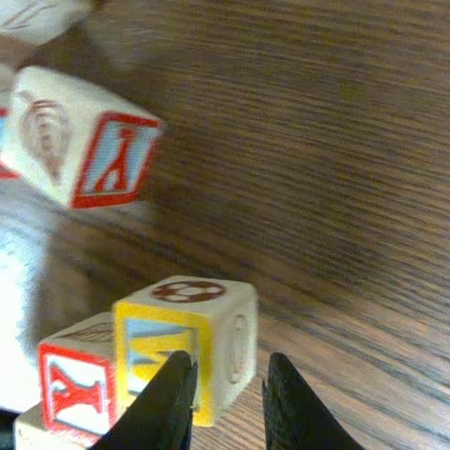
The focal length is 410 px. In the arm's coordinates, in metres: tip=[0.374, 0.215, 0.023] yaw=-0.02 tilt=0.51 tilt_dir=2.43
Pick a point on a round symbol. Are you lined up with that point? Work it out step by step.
Round symbol: at (181, 291)
Going straight down, the gripper lands at: (256, 339)
Error right in the picture ≈ -0.021 m
Error up in the picture ≈ 0.013 m
Picture right, in the arm's axes = (cos(yaw), sin(yaw)) = (cos(-0.02), sin(-0.02)) = (1.000, -0.020)
Picture up, in the arm's axes = (-sin(yaw), cos(yaw)) = (0.020, 1.000)
Move = error right · picture right + error up · picture up = -0.021 · (1.000, -0.020) + 0.013 · (0.020, 1.000) = (-0.021, 0.013) m
Goal = tip + move = (0.374, 0.215) + (-0.021, 0.013) = (0.353, 0.228) m
Distance to move = √((-0.021)² + 0.013²) = 0.025 m
Lined up (within 0.02 m)? 0.025 ≥ 0.02, so no
